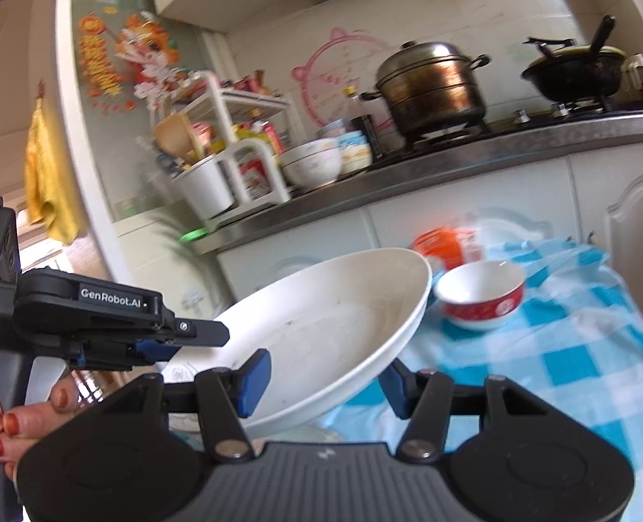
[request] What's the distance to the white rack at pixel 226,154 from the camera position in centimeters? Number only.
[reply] 64.0
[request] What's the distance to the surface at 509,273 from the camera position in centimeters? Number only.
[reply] 33.1
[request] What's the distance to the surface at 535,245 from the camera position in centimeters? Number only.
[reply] 45.9
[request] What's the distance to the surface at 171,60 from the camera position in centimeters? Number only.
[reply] 80.5
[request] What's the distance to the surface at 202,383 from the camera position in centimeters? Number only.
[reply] 8.1
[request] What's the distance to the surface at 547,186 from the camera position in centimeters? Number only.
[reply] 43.8
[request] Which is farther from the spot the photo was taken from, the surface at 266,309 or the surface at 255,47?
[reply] surface at 255,47
